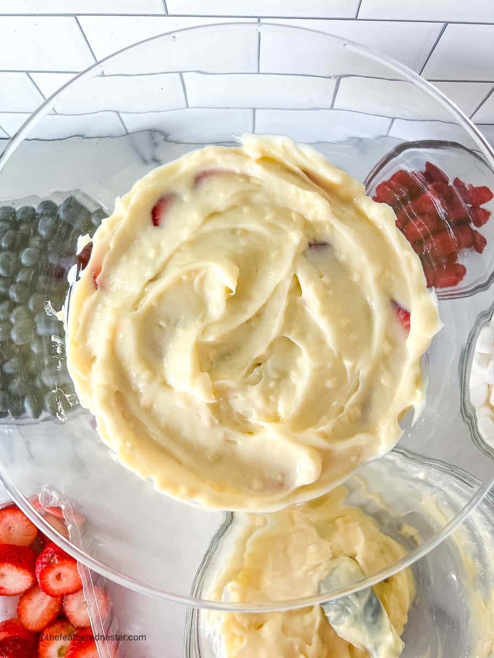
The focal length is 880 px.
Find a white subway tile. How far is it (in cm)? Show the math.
Position in the image: (346, 60)
Edges: (261, 52), (435, 40)
Span in pixels = sqrt((435 - 261)**2 + (52 - 40)**2) = 174 px
Real span ~ 14.5 cm
Depth = focal length * real span / span in pixels = 880 * 14.5 / 174 = 73.3 cm
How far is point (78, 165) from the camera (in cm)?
73.0
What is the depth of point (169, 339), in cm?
69.7
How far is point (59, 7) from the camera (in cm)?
74.3
